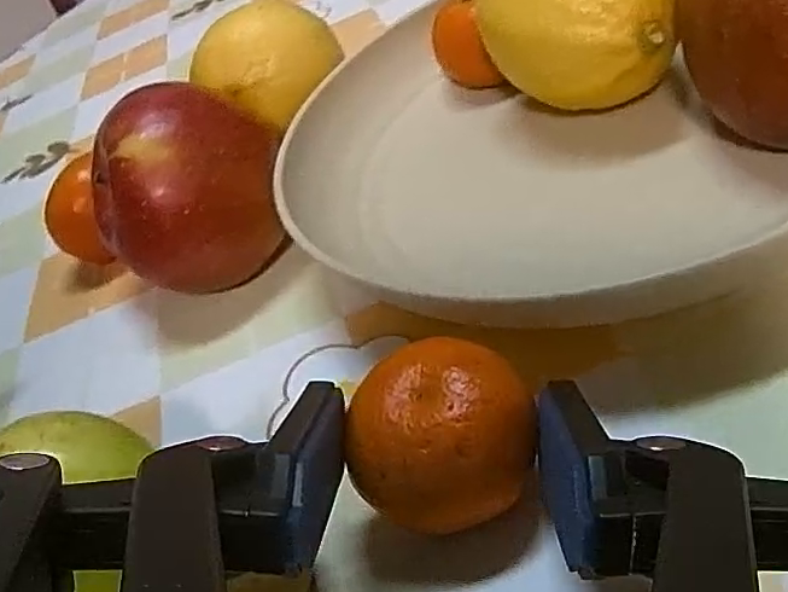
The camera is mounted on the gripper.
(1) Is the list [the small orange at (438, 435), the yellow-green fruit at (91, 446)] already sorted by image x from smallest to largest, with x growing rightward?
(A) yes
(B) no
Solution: (B) no
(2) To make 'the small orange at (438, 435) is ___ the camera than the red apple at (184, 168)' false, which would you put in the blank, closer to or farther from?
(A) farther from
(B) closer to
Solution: (A) farther from
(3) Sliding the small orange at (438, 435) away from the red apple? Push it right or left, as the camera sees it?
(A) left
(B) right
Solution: (B) right
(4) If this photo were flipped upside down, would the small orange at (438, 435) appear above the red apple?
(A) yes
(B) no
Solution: (A) yes
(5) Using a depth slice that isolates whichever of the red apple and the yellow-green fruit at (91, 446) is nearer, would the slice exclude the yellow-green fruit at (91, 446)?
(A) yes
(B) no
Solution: (B) no
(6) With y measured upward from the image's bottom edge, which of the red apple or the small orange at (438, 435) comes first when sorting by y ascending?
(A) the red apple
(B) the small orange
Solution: (B) the small orange
